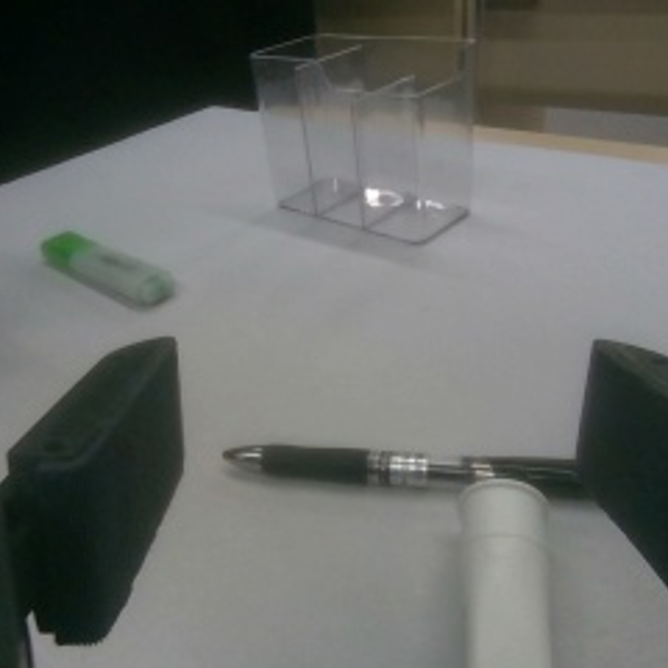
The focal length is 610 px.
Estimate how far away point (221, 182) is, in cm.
48.3
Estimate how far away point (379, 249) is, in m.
0.361
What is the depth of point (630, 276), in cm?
30.6
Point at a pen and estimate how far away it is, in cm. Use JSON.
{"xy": [363, 463], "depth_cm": 21.4}
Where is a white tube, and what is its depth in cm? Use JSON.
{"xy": [505, 577], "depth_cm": 15.4}
